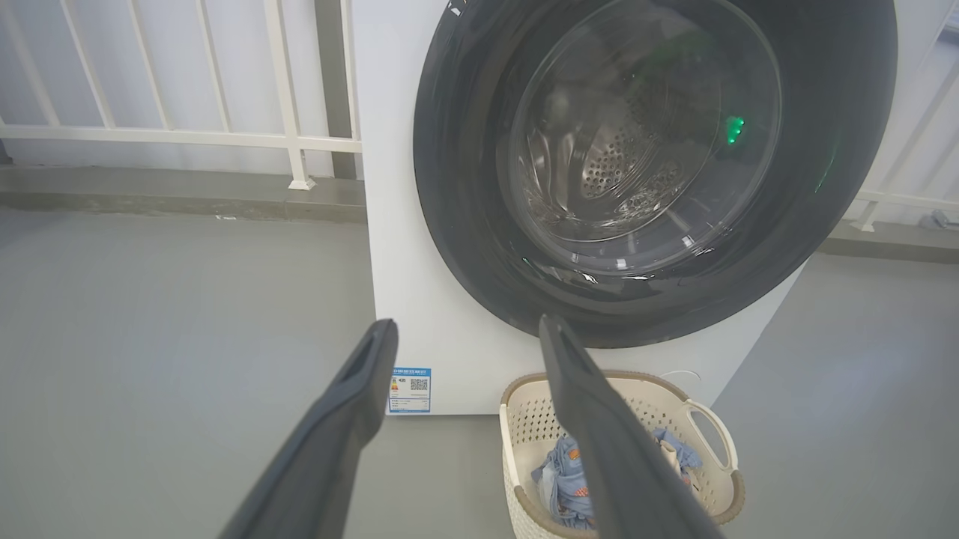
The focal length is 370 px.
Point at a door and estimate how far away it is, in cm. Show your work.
Location: (464, 188)
Edges: (415, 174), (866, 174)
Apparent span = 866 - 415 = 451 px
True span ≈ 46.9 cm
Depth = focal length · true span / apparent span = 370 · 46.9 / 451 = 38.5 cm
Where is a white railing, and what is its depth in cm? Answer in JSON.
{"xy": [180, 135], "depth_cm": 106.9}
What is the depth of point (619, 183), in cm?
47.6
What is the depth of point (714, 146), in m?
0.442
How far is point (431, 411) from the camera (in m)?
0.587
